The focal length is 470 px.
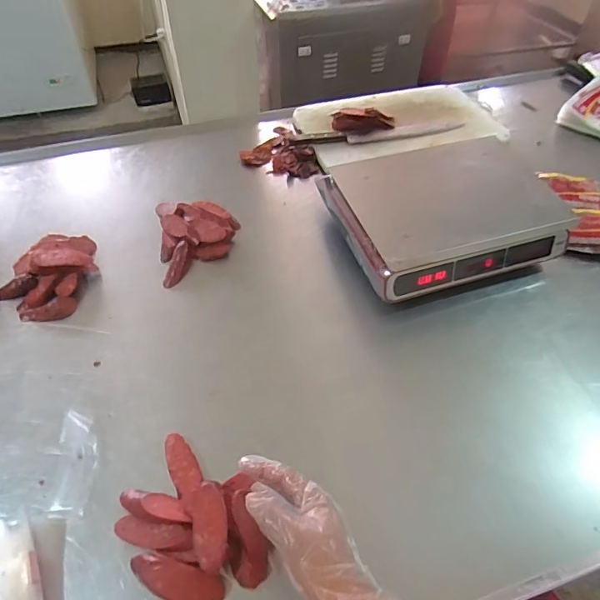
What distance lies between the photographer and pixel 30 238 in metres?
0.87

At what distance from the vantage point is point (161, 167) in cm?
101.3

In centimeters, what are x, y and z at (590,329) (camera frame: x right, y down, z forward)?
(45.9, 4.7, 73.7)

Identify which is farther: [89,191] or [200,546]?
[89,191]

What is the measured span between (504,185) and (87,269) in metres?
0.73

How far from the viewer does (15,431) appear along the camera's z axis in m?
0.63

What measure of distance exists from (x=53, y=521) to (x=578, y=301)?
2.733 feet

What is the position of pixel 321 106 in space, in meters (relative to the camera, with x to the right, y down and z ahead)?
(0.050, -0.460, 1.109)

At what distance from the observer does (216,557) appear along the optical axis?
0.49m

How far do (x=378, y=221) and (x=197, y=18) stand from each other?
1288mm

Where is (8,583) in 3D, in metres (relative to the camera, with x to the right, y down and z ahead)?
(-0.301, 0.293, 0.483)

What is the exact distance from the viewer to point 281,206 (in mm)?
951

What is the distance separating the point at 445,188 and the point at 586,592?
3.865 feet

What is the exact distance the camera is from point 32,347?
71.7 cm

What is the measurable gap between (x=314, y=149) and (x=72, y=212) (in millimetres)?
519

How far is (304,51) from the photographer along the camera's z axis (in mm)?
1726

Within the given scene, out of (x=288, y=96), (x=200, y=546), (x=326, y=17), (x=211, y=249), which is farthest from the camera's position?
(x=288, y=96)

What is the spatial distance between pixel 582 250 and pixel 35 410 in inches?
36.08

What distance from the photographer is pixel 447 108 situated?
1.15m

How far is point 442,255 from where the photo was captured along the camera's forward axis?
717mm

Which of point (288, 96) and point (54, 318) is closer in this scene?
point (54, 318)

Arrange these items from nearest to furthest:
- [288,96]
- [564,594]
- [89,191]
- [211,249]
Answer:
[211,249], [89,191], [564,594], [288,96]
